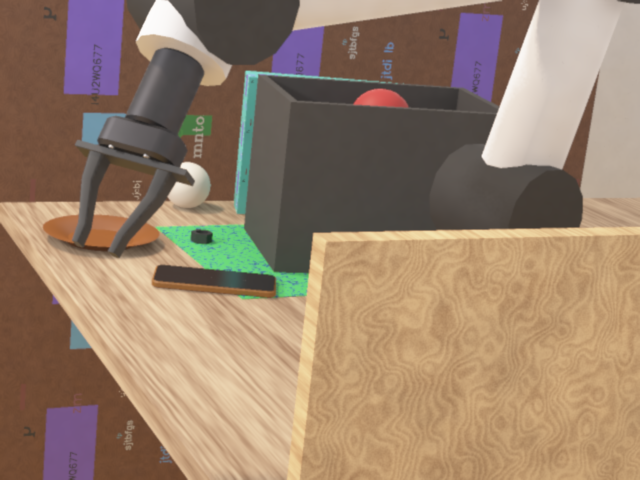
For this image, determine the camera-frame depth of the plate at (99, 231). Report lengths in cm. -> 177cm
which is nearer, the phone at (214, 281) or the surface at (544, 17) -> the surface at (544, 17)
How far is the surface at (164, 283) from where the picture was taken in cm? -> 157cm
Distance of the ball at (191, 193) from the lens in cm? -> 191cm
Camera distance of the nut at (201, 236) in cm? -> 177cm
